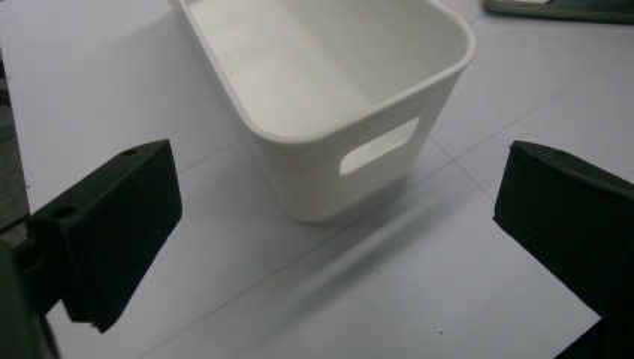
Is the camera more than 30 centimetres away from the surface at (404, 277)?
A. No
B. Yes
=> A. No
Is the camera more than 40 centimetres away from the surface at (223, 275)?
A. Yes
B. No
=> B. No
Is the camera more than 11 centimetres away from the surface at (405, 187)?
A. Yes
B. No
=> A. Yes
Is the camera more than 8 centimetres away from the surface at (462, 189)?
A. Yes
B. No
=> A. Yes
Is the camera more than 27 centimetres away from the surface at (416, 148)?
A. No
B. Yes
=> A. No
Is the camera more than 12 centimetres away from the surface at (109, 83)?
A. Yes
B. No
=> A. Yes
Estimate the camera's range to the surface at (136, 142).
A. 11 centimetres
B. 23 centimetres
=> B. 23 centimetres
